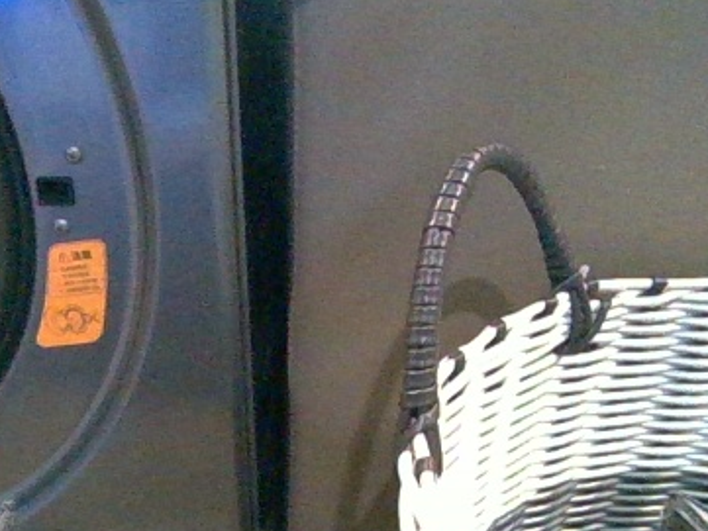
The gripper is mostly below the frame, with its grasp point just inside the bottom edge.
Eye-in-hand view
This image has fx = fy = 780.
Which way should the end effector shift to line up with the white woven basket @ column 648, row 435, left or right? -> Right.
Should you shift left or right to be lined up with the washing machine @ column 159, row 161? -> Left.
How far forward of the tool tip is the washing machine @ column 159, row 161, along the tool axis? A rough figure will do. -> Roughly 29 cm.
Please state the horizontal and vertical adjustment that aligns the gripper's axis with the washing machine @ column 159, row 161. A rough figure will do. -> Left: 5 cm; down: 4 cm.
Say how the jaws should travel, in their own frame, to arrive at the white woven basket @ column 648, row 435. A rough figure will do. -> Right: 20 cm; down: 18 cm; forward: 26 cm.
